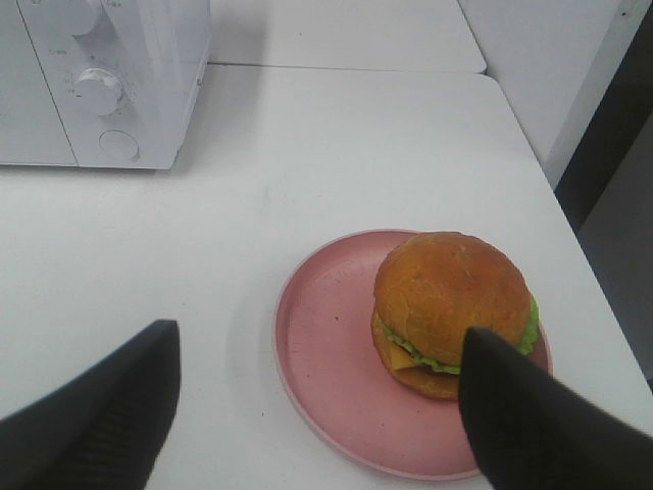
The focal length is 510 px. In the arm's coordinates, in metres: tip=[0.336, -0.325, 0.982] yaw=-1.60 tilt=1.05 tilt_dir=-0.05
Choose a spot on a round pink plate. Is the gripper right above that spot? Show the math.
Round pink plate: pixel (327, 351)
Spot straight below the gripper: below the image
Error right in the image ≈ 0.018 m
Error up in the image ≈ 0.118 m
Image right, in the arm's axes = (cos(yaw), sin(yaw)) = (cos(-1.60), sin(-1.60)) = (-0.029, -1.000)
Image up, in the arm's axes = (-sin(yaw), cos(yaw)) = (1.000, -0.029)
Move = error right × image right + error up × image up = 0.018 × (-0.029, -1.000) + 0.118 × (1.000, -0.029) = (0.117, -0.021) m
New position = tip + move = (0.336, -0.325) + (0.117, -0.021) = (0.453, -0.346) m
Length of the move = √(0.117² + (-0.021)²) = 0.119 m
Lined up (within 0.02 m)? 0.119 ≥ 0.02, so no
